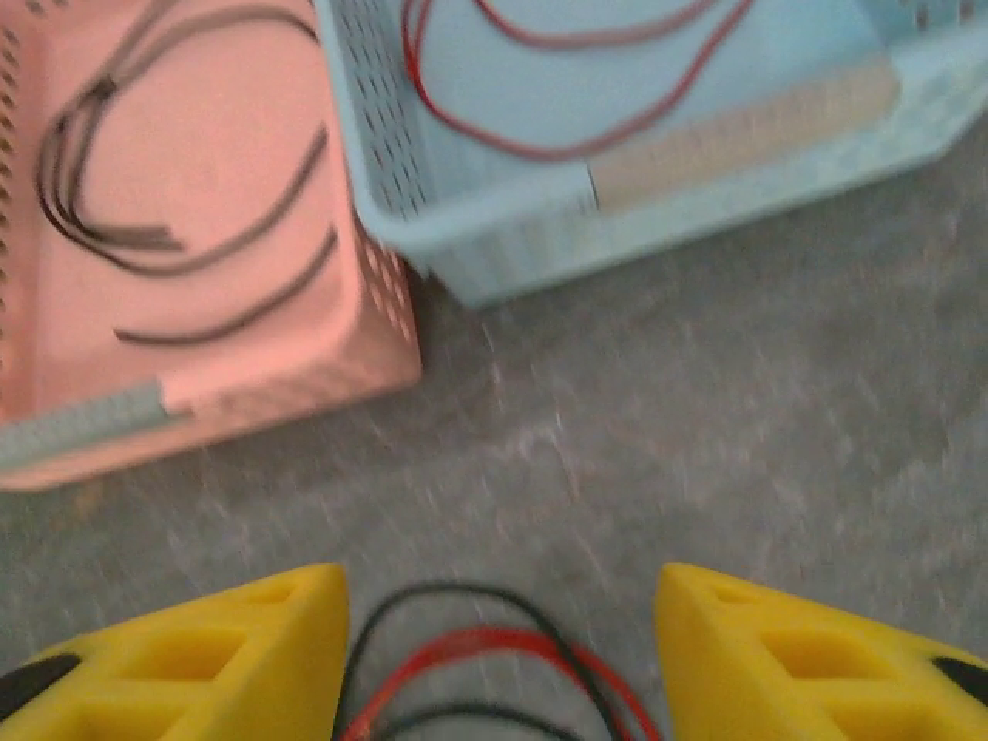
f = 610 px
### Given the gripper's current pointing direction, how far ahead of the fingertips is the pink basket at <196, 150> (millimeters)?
253 mm

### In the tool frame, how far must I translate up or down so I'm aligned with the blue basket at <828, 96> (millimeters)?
68 mm up

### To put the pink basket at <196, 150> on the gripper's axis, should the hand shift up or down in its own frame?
Up

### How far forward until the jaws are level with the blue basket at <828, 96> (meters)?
0.098 m

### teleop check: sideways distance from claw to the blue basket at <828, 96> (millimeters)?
83 mm right

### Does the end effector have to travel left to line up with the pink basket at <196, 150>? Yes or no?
Yes

